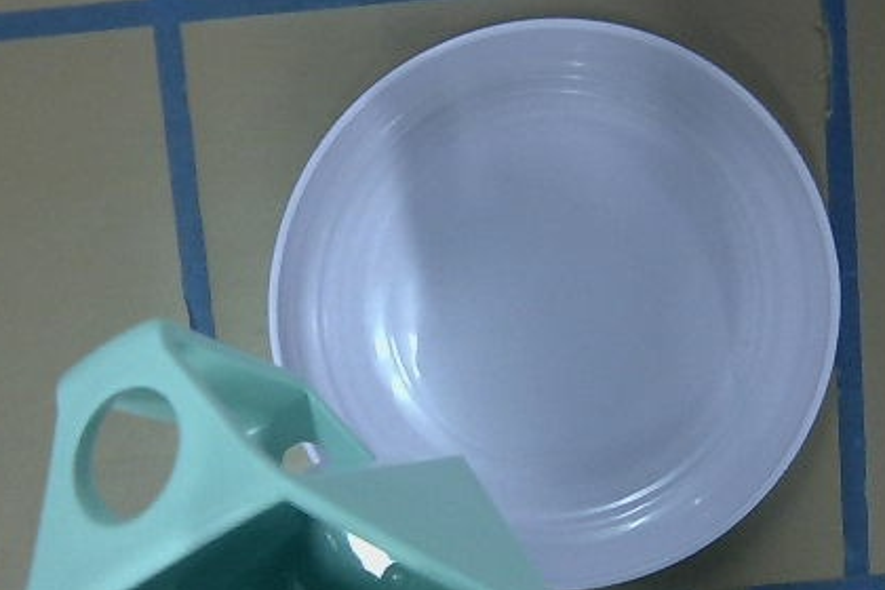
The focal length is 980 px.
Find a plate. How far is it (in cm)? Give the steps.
Location: (553, 270)
Opposite edges: (348, 109), (795, 451)
Span in the image = √((795 − 348)² + (451 − 109)²) = 563 px
Real span ≈ 20.0 cm
Distance = focal length × real span ÷ span in the image = 980 × 20.0 ÷ 563 = 34.8 cm
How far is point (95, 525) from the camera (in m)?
0.16
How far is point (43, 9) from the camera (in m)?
0.36
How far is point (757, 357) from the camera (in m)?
0.36
